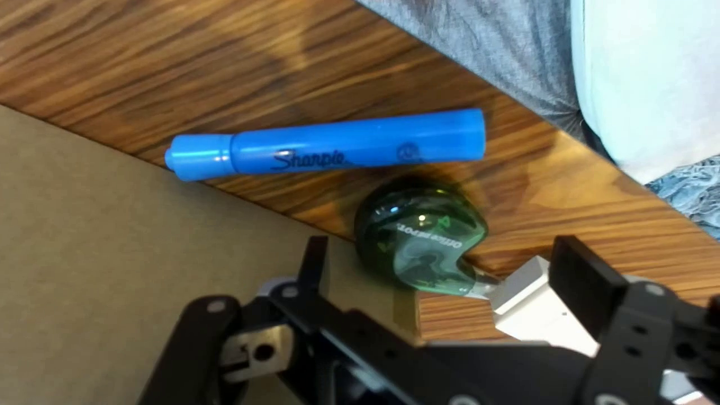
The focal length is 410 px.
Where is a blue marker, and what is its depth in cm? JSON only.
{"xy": [349, 143], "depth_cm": 14.8}
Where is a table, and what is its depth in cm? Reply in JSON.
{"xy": [568, 190], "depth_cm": 17.1}
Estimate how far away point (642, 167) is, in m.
0.500
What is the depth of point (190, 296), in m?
0.138
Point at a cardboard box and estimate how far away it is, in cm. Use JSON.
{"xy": [112, 236], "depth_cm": 14.2}
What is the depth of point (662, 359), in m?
0.083
